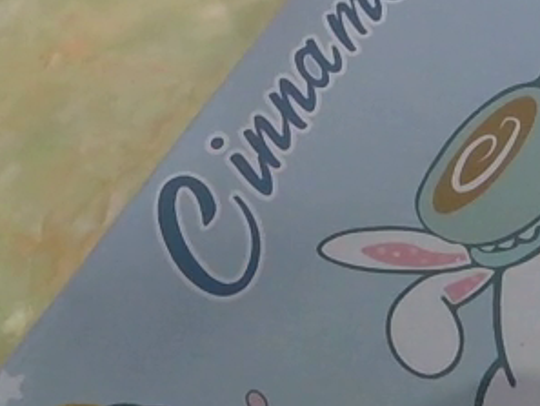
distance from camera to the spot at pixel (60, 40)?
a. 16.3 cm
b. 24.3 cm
b
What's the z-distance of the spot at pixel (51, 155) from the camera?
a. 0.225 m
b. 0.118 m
a
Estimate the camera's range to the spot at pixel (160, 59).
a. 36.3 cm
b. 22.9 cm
b
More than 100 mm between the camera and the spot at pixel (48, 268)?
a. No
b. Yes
b
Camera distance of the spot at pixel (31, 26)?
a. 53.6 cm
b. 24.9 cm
b
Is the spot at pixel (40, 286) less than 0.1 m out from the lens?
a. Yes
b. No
b
